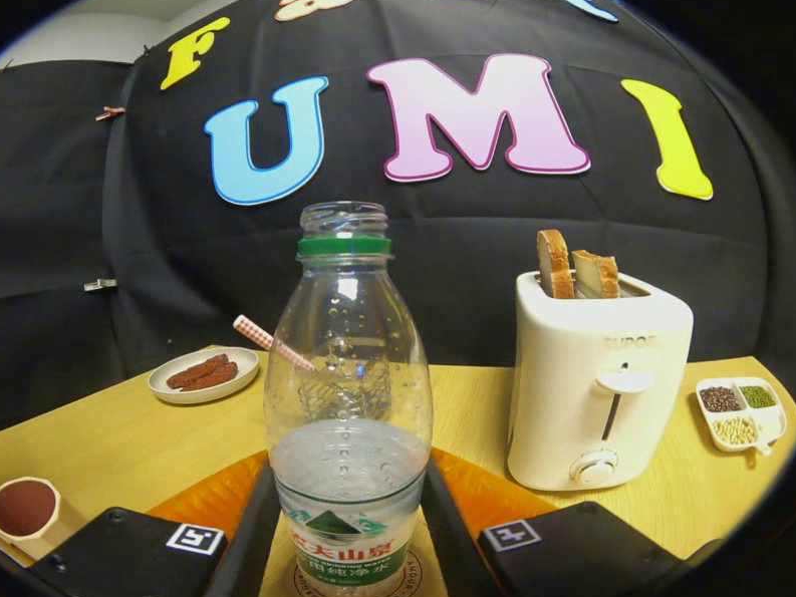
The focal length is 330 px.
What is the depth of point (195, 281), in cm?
77.4
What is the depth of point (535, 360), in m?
0.171
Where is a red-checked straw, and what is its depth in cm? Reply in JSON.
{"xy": [243, 324], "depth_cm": 27.5}
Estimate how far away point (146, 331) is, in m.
0.895
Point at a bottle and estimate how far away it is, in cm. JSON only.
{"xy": [345, 384], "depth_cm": 9.6}
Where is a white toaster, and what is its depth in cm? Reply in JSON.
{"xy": [604, 347], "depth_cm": 13.6}
